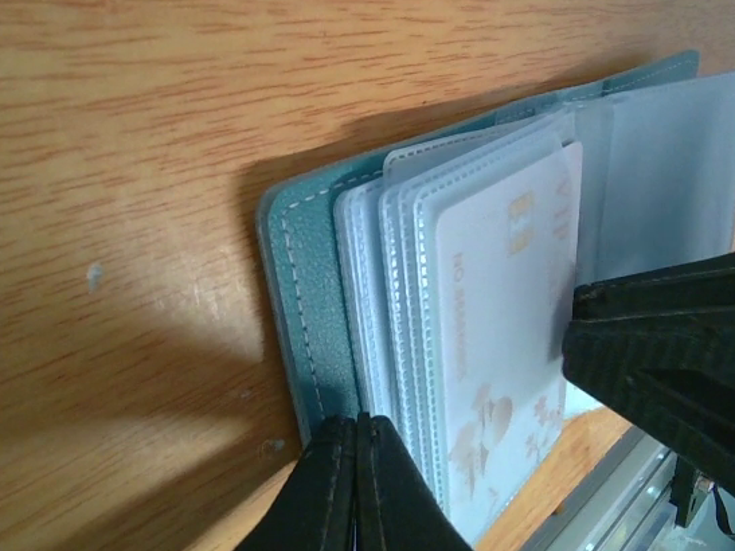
Input: If you stretched a string from the spot at <573, 487> straight to the spot at <593, 161>, how long would it be?
Output: roughly 14.0 centimeters
Input: distance from camera to the spot at <626, 296>?
Output: roughly 13.5 centimeters
Input: Looking at this photo, is the spot at <716, 139> farther from the camera than the spot at <593, 161>? Yes or no?
Output: yes
Input: The spot at <452, 226> — depth?
Output: roughly 8.8 centimeters
Input: Distance of the spot at <578, 79> from the lens?
Output: roughly 13.5 centimeters
